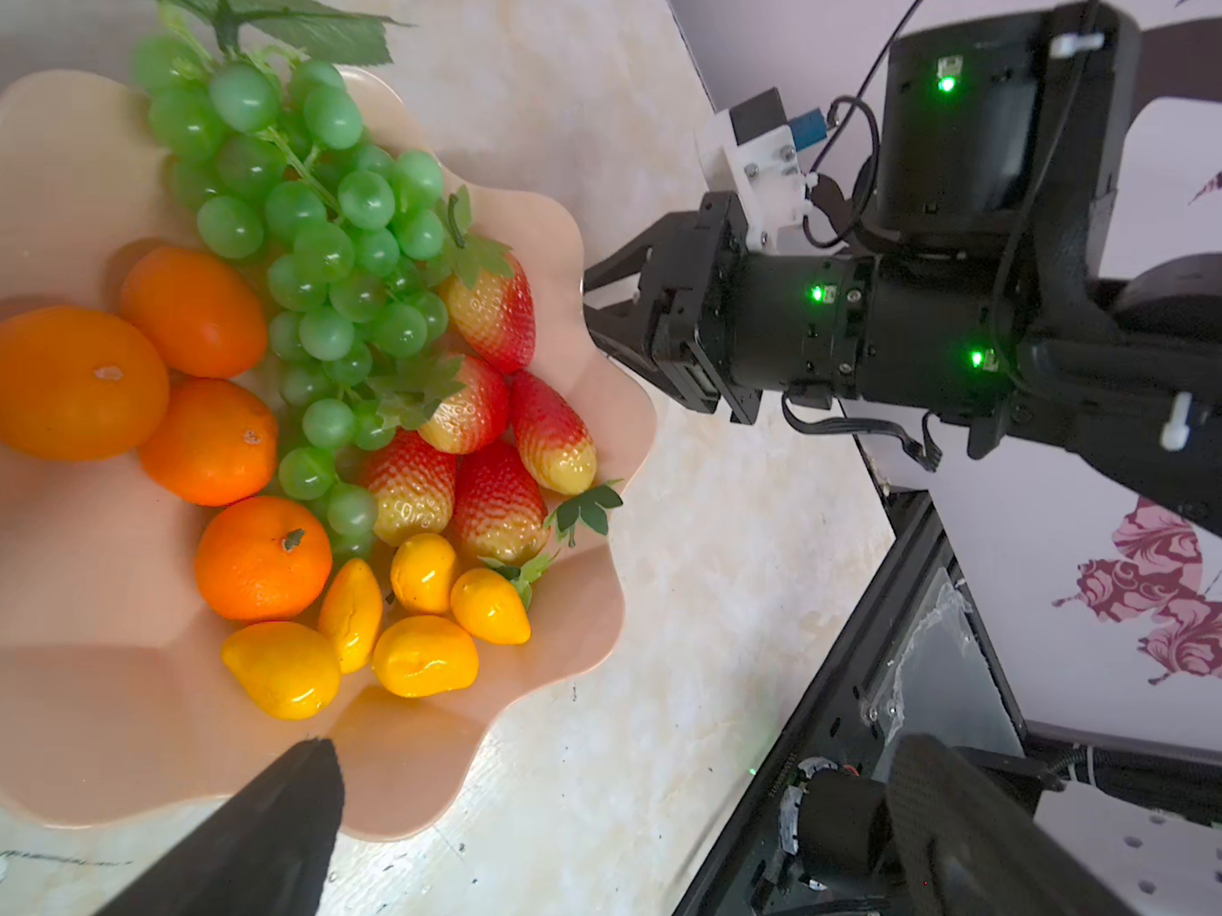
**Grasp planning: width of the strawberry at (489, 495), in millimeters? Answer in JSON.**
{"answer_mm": 41}

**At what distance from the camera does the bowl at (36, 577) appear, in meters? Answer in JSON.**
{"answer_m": 0.178}

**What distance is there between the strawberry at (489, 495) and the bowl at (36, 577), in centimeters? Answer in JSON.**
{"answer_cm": 14.5}

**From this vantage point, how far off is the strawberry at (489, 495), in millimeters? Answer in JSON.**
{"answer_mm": 253}

